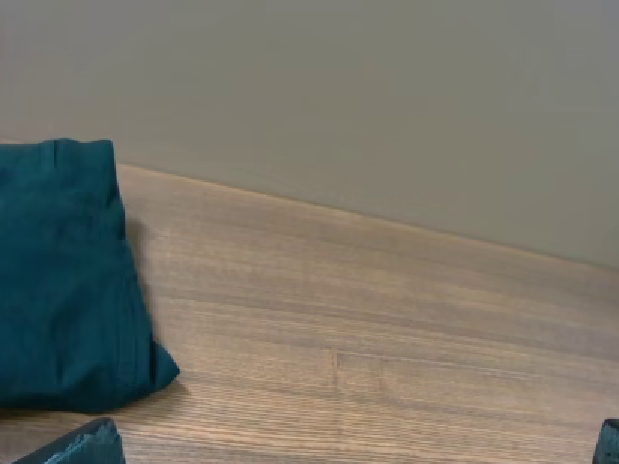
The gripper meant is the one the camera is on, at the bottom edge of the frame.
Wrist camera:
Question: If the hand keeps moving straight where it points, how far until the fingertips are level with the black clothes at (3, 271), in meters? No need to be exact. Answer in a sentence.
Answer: The fingertips would draw even with the black clothes at (3, 271) after a forward move of 0.17 m.

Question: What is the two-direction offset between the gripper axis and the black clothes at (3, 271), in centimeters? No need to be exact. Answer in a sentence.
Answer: To center the black clothes at (3, 271) on the tool axis, the gripper moves 20 cm left and 5 cm down.

